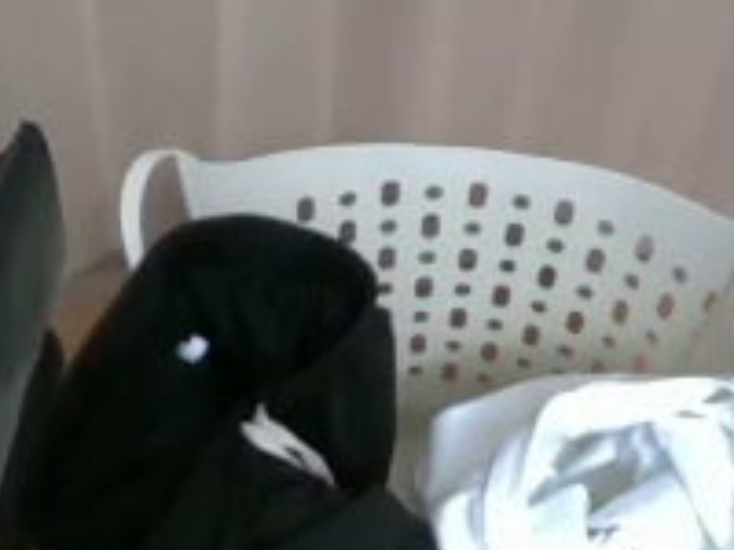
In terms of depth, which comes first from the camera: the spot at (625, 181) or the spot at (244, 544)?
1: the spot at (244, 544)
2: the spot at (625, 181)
1: the spot at (244, 544)
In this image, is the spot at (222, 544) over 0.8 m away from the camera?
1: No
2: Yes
1: No
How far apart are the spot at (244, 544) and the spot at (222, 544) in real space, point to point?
0.012 m
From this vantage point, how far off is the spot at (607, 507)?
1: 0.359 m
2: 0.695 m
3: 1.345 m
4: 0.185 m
2: 0.695 m
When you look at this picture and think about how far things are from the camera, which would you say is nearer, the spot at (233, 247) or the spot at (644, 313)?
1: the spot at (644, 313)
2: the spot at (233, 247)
2: the spot at (233, 247)
